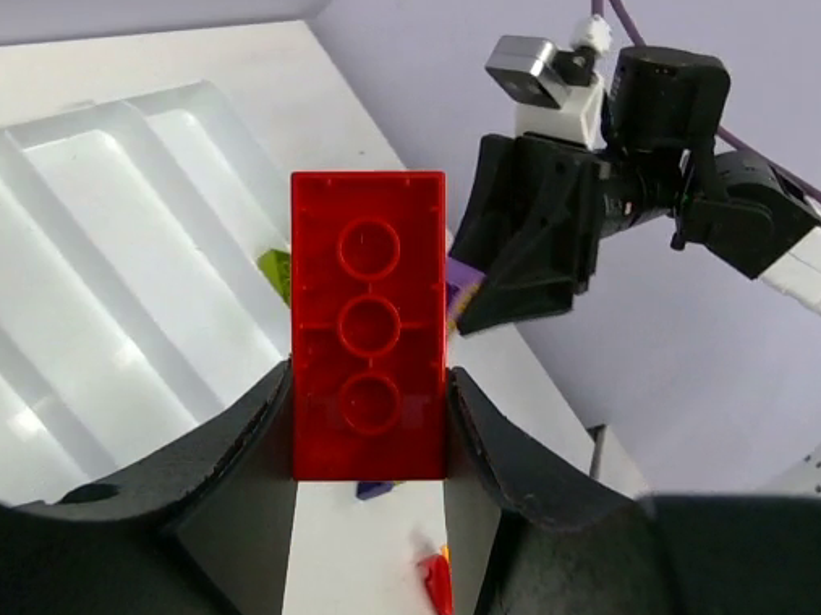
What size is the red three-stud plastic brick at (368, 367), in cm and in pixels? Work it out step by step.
True size ~ 6.1 cm
Edges: (368, 173), (368, 479)
Apparent size = 479 - 173 = 306 px
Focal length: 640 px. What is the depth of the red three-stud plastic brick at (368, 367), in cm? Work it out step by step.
Depth = focal length * true size / apparent size = 640 * 6.1 / 306 = 12.8 cm
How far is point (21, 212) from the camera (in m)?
0.394
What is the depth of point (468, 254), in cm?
40.9
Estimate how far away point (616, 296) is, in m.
0.853
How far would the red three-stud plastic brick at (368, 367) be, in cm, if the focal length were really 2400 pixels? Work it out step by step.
Depth = focal length * true size / apparent size = 2400 * 6.1 / 306 = 47.8 cm
